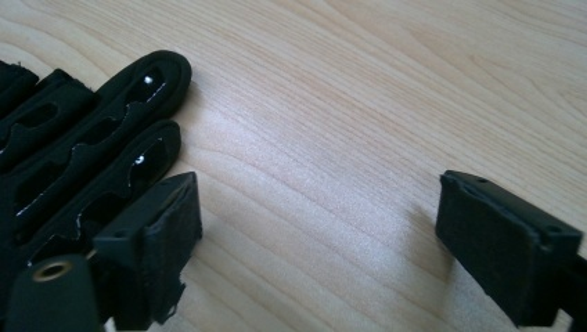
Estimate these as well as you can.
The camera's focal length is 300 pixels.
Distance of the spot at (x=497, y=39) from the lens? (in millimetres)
154mm
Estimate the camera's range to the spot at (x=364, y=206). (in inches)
4.3in
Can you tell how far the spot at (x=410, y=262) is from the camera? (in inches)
3.9in
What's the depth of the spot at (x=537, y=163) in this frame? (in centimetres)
11.8cm
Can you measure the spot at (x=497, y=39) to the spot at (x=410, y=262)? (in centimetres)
13.0cm
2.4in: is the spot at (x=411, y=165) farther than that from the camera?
yes
